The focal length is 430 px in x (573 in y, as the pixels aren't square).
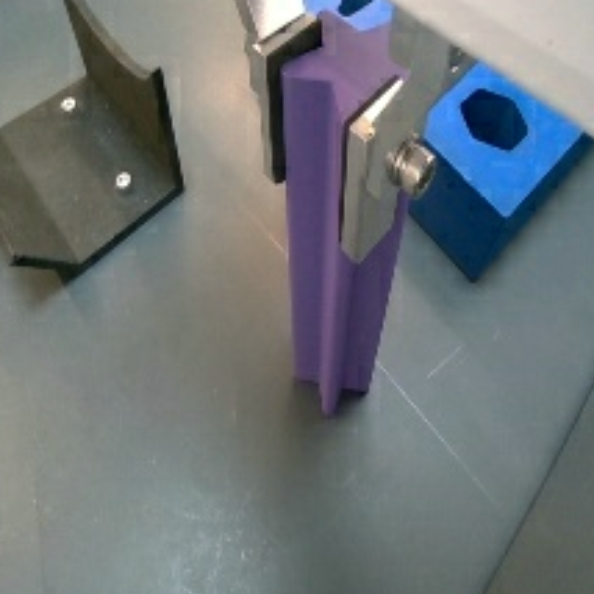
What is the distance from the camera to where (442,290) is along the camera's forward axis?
0.900 ft

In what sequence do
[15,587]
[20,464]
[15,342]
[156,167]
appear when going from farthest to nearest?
[156,167] > [15,342] > [20,464] > [15,587]

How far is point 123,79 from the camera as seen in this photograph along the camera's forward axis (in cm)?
27.2

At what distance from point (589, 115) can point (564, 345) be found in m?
0.238

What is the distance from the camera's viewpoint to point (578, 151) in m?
0.299

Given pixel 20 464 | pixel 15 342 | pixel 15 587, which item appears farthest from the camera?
pixel 15 342

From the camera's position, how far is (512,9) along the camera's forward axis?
65 mm

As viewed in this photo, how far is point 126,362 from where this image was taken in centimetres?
24.7

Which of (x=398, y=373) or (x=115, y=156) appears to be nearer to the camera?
(x=398, y=373)

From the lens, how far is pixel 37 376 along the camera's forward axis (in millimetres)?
242

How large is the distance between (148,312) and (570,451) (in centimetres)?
24.1

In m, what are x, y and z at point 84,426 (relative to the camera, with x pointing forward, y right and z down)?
(0.232, -0.112, 0.051)

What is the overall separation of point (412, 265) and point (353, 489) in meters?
0.116

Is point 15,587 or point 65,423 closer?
point 15,587

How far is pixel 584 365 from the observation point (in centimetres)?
25.7

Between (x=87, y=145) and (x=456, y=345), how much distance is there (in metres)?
0.268

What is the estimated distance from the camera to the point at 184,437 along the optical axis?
232 millimetres

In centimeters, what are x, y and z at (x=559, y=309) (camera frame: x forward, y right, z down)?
(27.1, 16.7, 0.6)

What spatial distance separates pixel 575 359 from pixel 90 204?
1.031ft

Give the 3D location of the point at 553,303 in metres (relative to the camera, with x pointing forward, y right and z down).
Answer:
(0.273, 0.165, 0.003)

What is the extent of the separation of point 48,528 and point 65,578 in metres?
0.020

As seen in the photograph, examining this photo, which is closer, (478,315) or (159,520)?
(159,520)

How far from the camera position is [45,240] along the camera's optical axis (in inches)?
10.13
